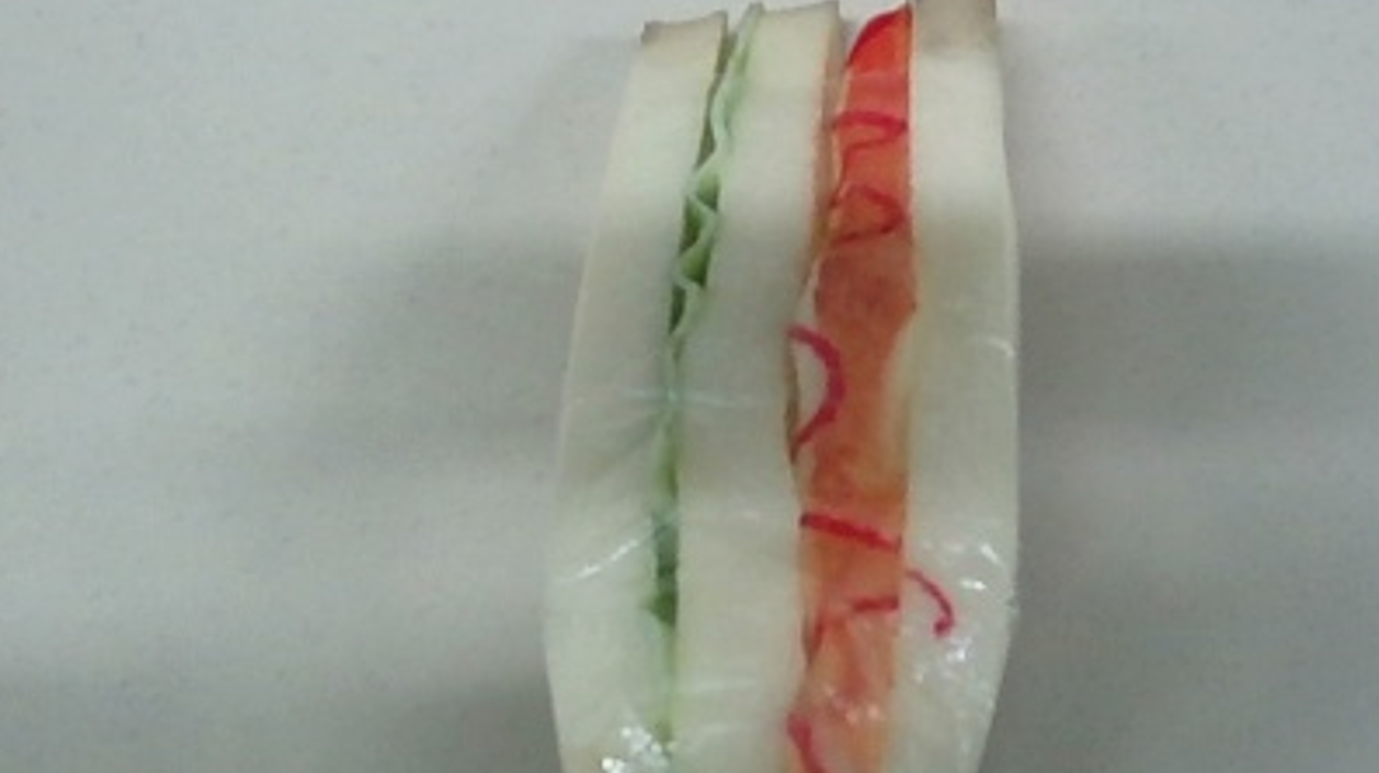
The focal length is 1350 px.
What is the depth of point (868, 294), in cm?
15.3
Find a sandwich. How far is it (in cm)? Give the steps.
Pixel: (795, 496)
Edges: (548, 588), (1015, 588)
Size in the image = 1015 − 548 = 467 px
Physical size ≈ 4.8 cm
Distance from the camera = focal length × physical size / size in the image = 1350 × 4.8 / 467 = 13.9 cm
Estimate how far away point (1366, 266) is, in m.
0.21
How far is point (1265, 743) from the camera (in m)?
0.23
